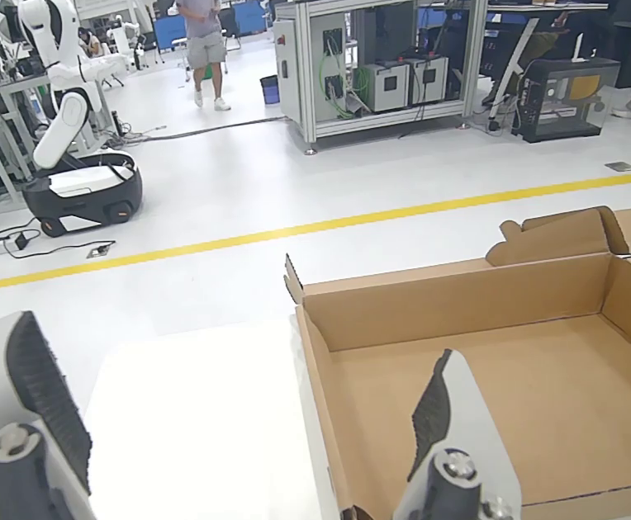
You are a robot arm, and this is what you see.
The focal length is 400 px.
Q: What distance separates the spot at x=562, y=234 from the camera?
A: 52.3 cm.
Q: Say the depth of the spot at x=475, y=144.
A: 299.6 cm.
Q: Say whether the spot at x=101, y=387 is located less than 20 cm from the camera that shot this. Yes or no?
A: No.
Q: please estimate depth for the spot at x=249, y=206
A: 250.7 cm.
Q: What depth does the camera see the spot at x=458, y=205 at?
A: 230.5 cm.
Q: camera to the spot at x=356, y=385 distance pls
A: 38.3 cm.
